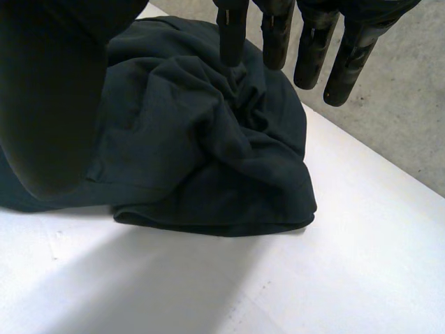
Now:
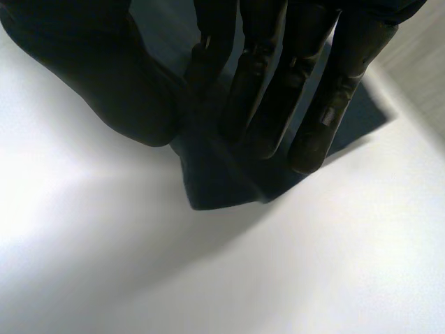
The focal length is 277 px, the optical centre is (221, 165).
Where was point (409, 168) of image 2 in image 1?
[324, 157]
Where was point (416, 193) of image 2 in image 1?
[338, 175]
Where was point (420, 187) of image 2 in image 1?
[339, 170]
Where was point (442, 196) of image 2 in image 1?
[358, 171]
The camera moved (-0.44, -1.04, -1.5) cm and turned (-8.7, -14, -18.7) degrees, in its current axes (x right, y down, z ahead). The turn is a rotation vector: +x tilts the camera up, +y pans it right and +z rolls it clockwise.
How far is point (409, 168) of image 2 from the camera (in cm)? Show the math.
Match in image 1: (324, 157)
Lens distortion: small
With the camera's turn undone = (324, 157) rotated by (8.7, 14, 18.7) degrees = (414, 162)
Shift in y = 162 - 168 = -6 px, too small to triangulate
Estimated depth ≈ 45.3 cm
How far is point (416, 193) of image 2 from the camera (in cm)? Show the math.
Match in image 1: (338, 175)
Lens distortion: small
With the camera's turn undone = (338, 175) rotated by (8.7, 14, 18.7) degrees = (423, 186)
Shift in x = 423 - 416 = 7 px, too small to triangulate
Estimated depth ≈ 43.1 cm
